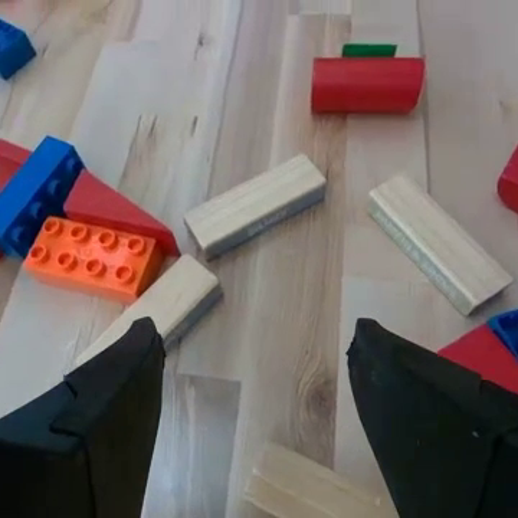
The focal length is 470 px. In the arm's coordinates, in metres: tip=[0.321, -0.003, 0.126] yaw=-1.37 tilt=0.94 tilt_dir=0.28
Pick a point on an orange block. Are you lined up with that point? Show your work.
Orange block: at (94, 259)
Spot straight below the gripper: (266, 442)
Gap right in the picture ~ -0.079 m
Gap up in the picture ~ 0.087 m
Picture right, in the arm's axes = (cos(yaw), sin(yaw)) = (cos(-1.37), sin(-1.37)) = (0.199, -0.980)
Picture up, in the arm's axes = (-sin(yaw), cos(yaw)) = (0.980, 0.199)
Move = gap right * picture right + gap up * picture up = -0.079 * (0.199, -0.980) + 0.087 * (0.980, 0.199) = (0.070, 0.095) m
New position = tip + move = (0.321, -0.003) + (0.070, 0.095) = (0.391, 0.092) m
Length of the move = sqrt(0.070**2 + 0.095**2) = 0.118 m
Lined up (within 0.02 m)? 0.118 >= 0.02, so no
